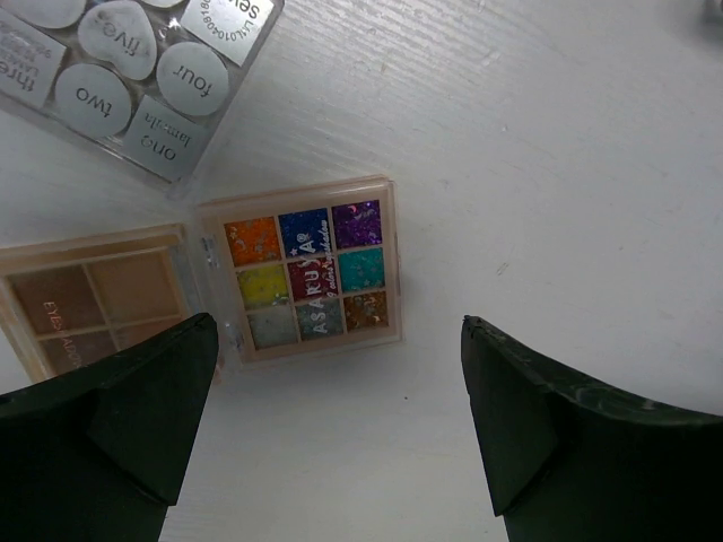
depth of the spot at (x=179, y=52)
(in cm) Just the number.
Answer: 12.4
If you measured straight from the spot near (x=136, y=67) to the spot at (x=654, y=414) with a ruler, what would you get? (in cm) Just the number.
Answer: 14.6
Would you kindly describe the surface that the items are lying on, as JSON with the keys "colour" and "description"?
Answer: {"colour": "white", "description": "flat surface with a faint grain-like texture"}
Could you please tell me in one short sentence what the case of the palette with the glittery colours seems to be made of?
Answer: It seems to be made of plastic, with a clear lid.
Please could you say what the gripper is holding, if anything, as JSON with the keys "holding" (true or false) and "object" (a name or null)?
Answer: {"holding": false, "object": null}
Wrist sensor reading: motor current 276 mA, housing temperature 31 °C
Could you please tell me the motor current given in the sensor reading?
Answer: 276 mA
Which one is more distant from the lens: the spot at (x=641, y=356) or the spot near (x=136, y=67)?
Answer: spot at (x=641, y=356)
